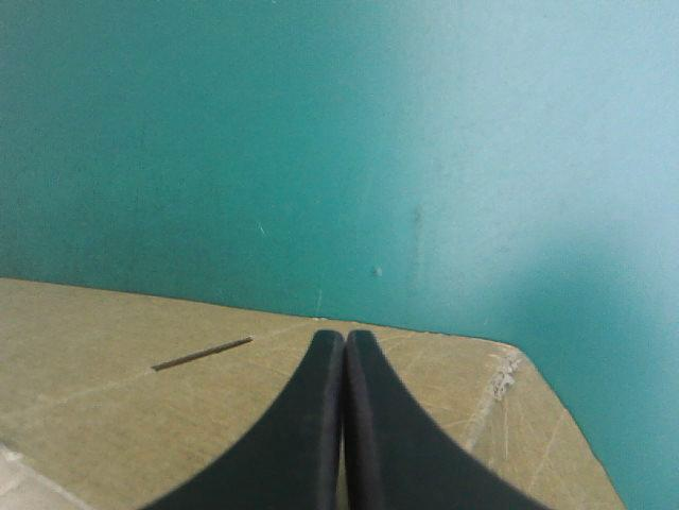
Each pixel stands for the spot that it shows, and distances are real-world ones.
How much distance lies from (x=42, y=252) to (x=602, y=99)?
0.372 m

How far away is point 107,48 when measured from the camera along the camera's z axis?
360mm

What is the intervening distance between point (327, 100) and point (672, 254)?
18.1 centimetres

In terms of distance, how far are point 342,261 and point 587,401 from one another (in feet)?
0.437

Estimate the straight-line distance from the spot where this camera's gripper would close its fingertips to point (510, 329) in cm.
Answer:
15.0

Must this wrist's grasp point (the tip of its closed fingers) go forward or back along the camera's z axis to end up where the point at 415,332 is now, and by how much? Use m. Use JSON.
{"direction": "forward", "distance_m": 0.147}

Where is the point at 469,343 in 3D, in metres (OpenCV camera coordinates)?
(0.063, 0.055, 0.253)

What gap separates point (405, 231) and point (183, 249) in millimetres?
147

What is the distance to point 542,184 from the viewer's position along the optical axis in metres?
0.243

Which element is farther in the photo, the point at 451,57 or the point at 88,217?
the point at 88,217

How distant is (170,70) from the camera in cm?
33.7

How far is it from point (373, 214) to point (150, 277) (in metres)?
0.160

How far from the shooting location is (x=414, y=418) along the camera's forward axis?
8.3 centimetres

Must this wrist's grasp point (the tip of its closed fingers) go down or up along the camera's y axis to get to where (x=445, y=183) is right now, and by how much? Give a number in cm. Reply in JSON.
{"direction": "up", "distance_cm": 5.6}

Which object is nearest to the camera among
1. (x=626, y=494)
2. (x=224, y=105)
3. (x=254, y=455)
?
(x=254, y=455)

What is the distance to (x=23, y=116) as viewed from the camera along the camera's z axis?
0.395 m

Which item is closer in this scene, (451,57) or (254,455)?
(254,455)

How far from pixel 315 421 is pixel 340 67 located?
0.239m

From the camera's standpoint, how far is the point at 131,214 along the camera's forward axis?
350 mm

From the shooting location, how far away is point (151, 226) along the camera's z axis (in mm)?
343

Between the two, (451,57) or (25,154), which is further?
(25,154)

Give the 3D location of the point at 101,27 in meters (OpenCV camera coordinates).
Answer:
(-0.162, -0.139, 0.363)

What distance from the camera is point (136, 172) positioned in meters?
0.349

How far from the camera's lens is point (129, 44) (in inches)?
13.83

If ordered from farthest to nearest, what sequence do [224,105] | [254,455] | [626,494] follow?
[224,105]
[626,494]
[254,455]

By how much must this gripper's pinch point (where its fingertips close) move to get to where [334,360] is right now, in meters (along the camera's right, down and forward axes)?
(-0.002, -0.007, -0.021)

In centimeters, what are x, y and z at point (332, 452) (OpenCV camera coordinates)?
(-0.1, 3.1, 7.3)
